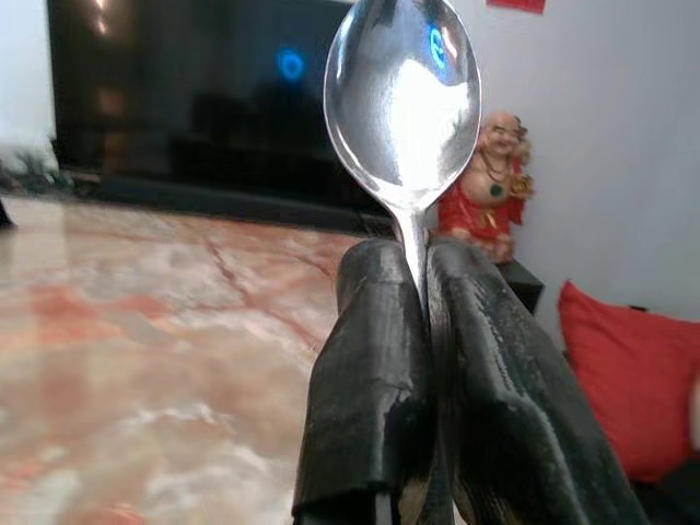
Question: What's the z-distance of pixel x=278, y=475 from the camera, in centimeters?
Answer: 30.7

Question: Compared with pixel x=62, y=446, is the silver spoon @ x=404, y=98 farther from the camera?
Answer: No.

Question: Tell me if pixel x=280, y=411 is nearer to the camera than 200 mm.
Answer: No.

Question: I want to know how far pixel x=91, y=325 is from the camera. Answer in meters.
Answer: 0.449

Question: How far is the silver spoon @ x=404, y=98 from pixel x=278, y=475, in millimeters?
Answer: 281

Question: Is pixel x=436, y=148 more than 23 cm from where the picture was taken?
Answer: No.

